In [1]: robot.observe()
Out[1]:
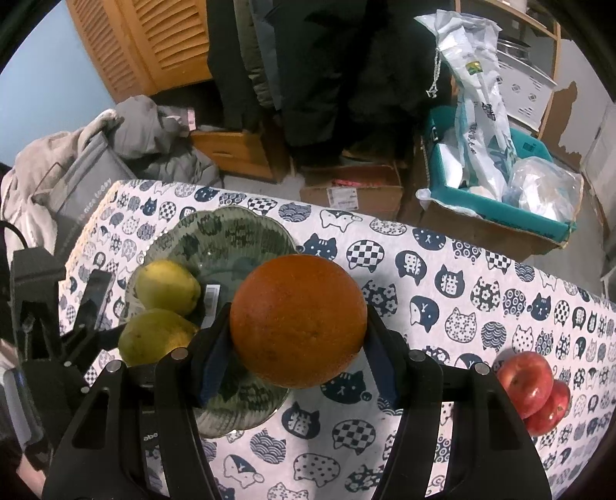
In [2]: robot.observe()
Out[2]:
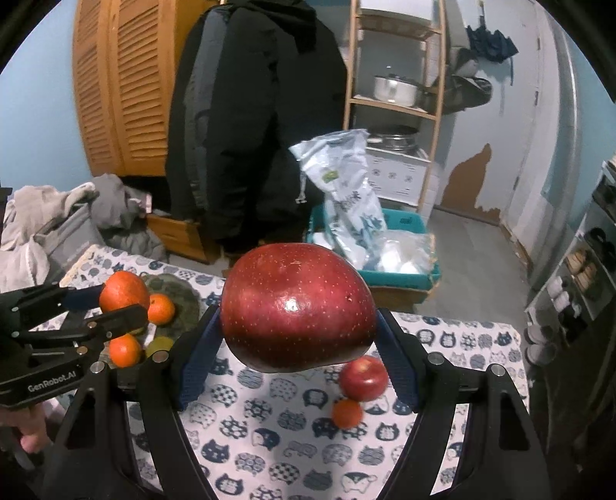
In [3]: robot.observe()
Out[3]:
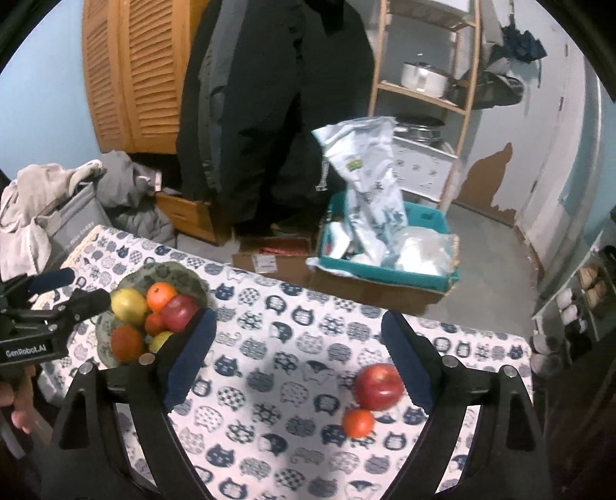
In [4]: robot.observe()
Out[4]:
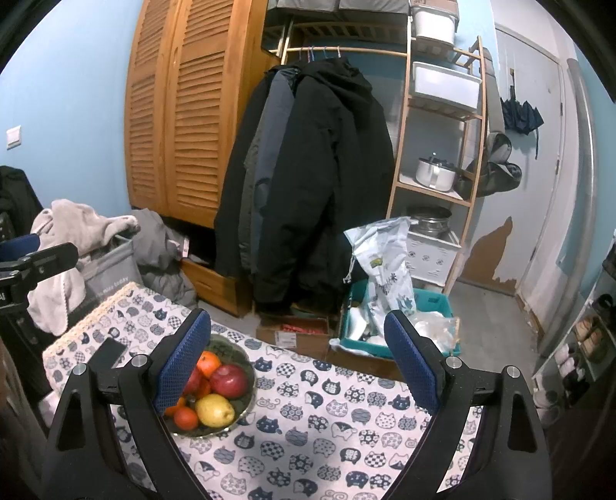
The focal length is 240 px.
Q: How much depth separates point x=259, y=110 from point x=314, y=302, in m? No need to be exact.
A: Approximately 0.37m.
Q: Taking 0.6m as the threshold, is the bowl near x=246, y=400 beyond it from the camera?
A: No.
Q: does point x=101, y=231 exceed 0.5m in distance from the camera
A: Yes.
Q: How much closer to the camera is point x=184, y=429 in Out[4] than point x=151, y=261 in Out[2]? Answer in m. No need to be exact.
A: 0.22m.
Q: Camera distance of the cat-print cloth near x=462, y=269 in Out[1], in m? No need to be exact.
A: Approximately 0.21m.
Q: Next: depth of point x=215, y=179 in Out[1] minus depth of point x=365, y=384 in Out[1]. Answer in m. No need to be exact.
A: Approximately 0.67m.
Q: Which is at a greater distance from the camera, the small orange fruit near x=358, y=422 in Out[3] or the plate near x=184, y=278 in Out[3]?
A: The plate.
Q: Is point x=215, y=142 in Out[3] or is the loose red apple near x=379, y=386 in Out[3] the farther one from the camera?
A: Point x=215, y=142 in Out[3].
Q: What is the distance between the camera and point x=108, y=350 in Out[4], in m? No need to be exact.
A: Approximately 0.40m.
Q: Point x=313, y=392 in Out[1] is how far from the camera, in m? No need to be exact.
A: Approximately 0.19m.
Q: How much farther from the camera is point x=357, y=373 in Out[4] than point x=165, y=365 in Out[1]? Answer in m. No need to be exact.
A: 0.37m.
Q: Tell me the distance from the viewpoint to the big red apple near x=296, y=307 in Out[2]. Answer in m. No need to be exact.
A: Approximately 0.09m.
